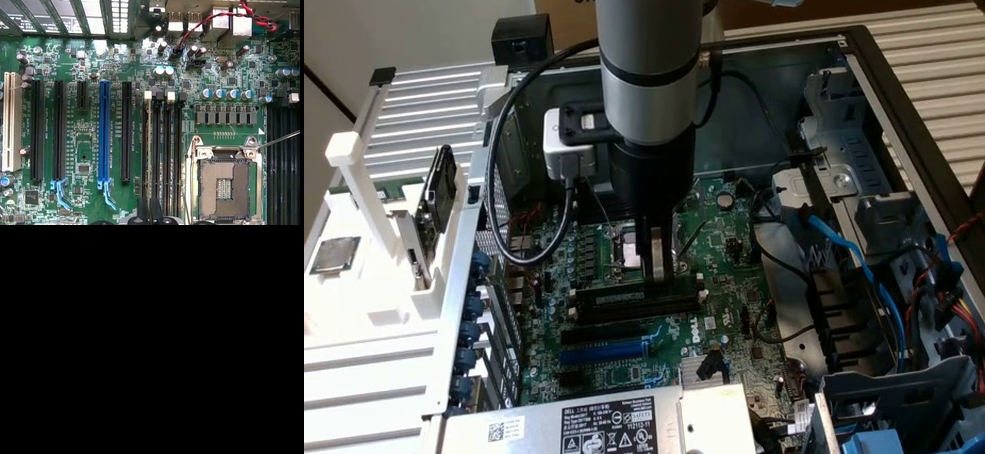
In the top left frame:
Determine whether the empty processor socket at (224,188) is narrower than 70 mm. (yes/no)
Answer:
yes
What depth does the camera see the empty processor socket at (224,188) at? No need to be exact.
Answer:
8 in
